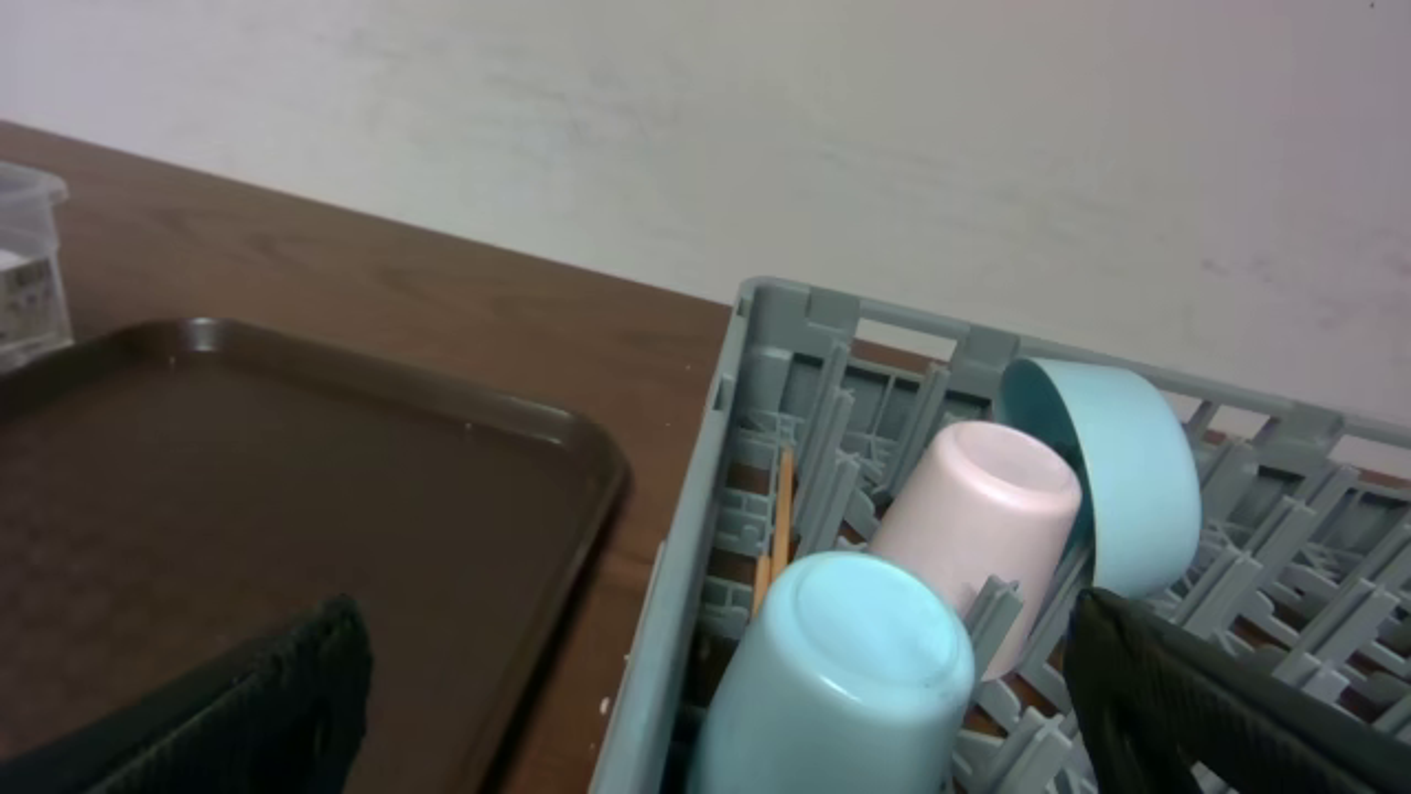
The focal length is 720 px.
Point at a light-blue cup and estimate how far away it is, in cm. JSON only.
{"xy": [841, 702], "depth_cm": 16.9}
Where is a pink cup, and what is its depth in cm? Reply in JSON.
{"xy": [977, 521], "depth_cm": 25.7}
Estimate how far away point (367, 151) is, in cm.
62.0
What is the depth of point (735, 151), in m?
0.561
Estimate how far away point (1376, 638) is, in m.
0.368
